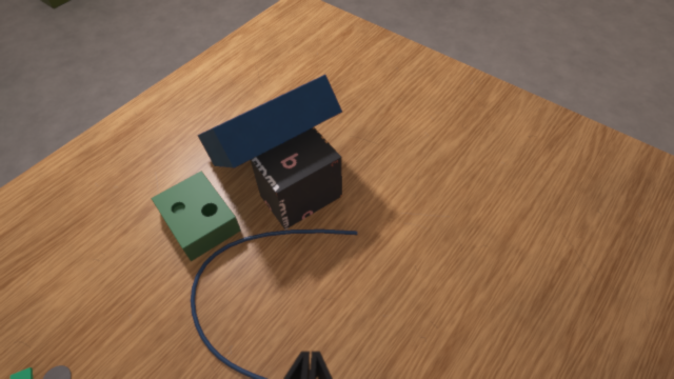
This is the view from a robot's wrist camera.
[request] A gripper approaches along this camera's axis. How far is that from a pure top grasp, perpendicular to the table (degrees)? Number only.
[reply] 35
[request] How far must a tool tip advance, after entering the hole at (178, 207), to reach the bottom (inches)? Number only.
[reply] 0.2
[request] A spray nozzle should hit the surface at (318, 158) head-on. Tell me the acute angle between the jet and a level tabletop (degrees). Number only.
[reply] 90
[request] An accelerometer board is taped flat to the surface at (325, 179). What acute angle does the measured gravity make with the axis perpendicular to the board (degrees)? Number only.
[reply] 90
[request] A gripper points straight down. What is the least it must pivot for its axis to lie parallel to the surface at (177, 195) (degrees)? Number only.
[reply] 90
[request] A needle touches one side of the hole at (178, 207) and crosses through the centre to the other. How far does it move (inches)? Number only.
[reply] 0.5
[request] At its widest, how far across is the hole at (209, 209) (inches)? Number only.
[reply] 0.6
